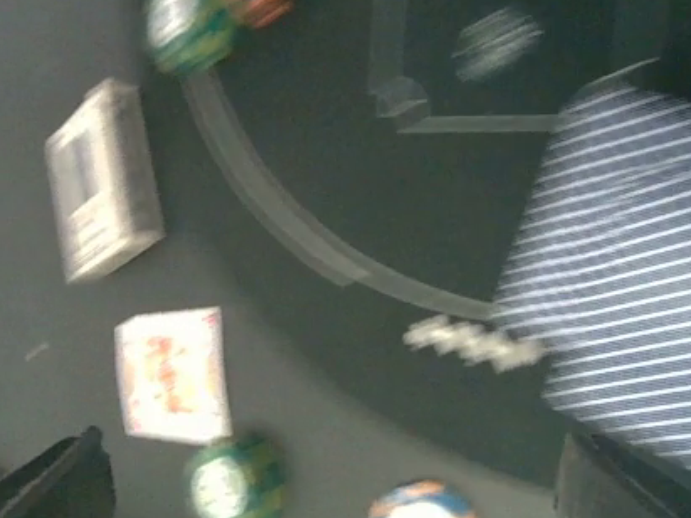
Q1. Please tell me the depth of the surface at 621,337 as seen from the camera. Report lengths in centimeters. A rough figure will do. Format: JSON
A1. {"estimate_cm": 17}

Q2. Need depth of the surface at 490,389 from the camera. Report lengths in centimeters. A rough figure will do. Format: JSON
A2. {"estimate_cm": 21}

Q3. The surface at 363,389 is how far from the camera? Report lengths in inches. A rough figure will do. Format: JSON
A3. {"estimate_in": 10}

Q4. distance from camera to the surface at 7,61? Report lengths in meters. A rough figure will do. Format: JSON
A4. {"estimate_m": 0.49}

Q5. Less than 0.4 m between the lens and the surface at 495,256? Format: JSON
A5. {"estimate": true}

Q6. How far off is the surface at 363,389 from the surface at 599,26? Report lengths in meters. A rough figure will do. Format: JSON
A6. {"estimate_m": 0.14}

